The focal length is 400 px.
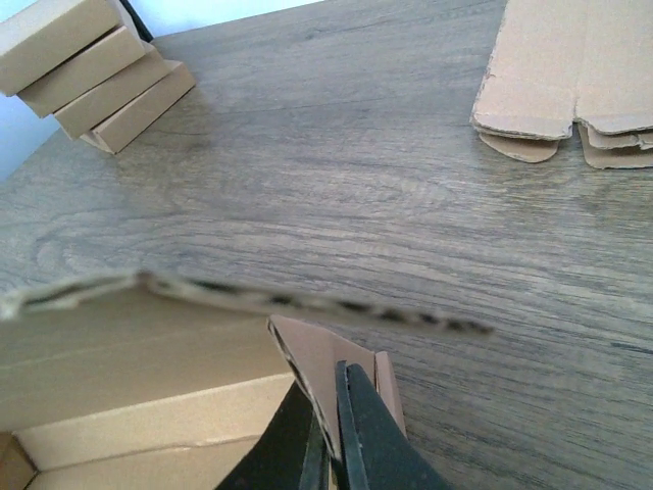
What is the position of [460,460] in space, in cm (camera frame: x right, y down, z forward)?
(5.5, 8.8, 16.1)

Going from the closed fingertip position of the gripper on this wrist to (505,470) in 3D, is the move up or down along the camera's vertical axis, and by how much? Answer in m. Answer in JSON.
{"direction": "down", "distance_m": 0.053}

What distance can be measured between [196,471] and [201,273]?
0.445ft

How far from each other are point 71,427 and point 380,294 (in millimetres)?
168

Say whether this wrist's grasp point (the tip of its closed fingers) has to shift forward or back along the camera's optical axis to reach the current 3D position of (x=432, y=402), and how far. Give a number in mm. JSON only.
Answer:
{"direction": "forward", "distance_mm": 83}

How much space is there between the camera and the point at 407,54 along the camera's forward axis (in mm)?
362

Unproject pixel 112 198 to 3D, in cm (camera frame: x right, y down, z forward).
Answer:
(-21.4, -4.7, 40.0)

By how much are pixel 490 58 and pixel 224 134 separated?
0.25m

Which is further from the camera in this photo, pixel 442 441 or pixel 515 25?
pixel 515 25

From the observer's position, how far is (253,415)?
0.18 m

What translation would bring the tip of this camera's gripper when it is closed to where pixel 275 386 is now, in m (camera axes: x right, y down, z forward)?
(-0.023, 0.026, 0.076)

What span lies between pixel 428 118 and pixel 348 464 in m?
0.28

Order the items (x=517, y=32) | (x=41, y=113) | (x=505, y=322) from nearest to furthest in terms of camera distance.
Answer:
(x=505, y=322) < (x=517, y=32) < (x=41, y=113)

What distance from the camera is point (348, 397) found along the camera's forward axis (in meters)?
0.08

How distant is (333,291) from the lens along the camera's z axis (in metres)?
0.23

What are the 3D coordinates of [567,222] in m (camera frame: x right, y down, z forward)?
(0.127, -0.012, 0.206)

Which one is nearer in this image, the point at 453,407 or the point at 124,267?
the point at 453,407

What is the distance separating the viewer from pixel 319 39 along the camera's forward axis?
1.474 ft

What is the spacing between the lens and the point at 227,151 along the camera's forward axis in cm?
37.3

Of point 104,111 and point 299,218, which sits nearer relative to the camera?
point 299,218

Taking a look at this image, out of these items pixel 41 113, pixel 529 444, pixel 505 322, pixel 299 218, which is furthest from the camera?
pixel 41 113

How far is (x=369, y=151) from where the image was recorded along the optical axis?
0.977 feet

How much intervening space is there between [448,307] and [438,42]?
26.8 centimetres

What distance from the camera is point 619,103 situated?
23.1 centimetres

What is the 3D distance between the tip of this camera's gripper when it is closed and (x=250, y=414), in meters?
0.10

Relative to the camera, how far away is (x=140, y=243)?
335 millimetres

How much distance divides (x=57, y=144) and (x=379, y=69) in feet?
1.53
